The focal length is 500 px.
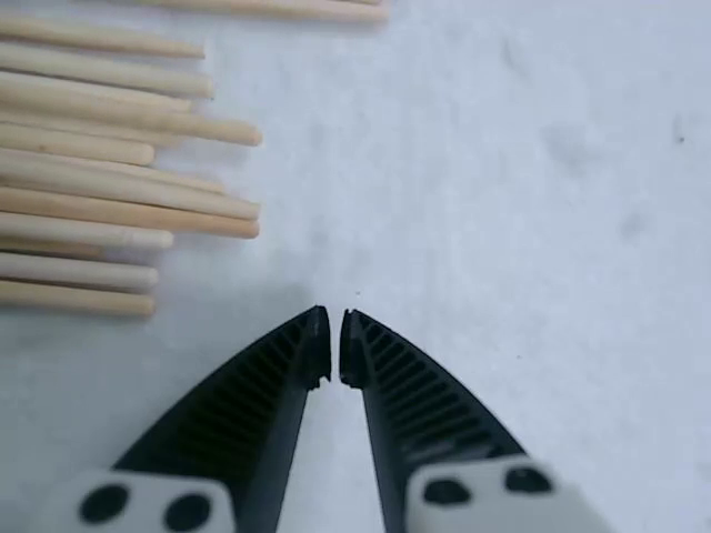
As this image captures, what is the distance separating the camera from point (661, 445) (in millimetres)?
191

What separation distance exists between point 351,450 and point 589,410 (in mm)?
90

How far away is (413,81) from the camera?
0.178 meters

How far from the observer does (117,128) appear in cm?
14.7

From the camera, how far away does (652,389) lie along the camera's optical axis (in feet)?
0.629

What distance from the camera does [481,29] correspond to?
0.185 m

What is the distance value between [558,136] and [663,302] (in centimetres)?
7.7

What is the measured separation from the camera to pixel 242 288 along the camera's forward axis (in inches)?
6.17

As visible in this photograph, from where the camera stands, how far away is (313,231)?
0.539ft

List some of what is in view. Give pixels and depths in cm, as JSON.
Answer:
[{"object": "desk", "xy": [501, 167], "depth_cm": 18.5}, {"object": "wooden chopsticks", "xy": [99, 211], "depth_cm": 14.1}]

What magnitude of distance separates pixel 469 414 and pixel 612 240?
0.419ft

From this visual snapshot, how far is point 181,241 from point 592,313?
0.485 feet

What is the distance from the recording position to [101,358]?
146mm

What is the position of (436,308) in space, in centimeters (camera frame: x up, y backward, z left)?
(-1.4, -17.4, -2.5)

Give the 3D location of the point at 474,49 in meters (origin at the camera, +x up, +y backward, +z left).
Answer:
(0.080, -0.184, -0.040)
